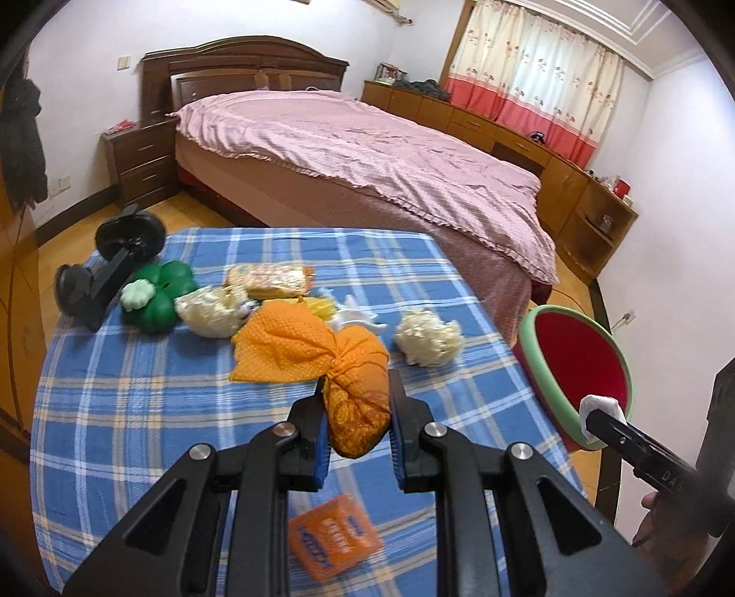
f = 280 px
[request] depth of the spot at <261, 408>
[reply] 213mm
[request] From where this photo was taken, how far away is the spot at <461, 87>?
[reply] 2329mm
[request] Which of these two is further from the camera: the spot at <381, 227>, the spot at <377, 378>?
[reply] The spot at <381, 227>
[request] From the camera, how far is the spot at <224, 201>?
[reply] 1227mm
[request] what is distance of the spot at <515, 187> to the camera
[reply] 1115mm
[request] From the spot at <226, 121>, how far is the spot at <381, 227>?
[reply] 1072mm
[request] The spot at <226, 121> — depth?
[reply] 1103mm
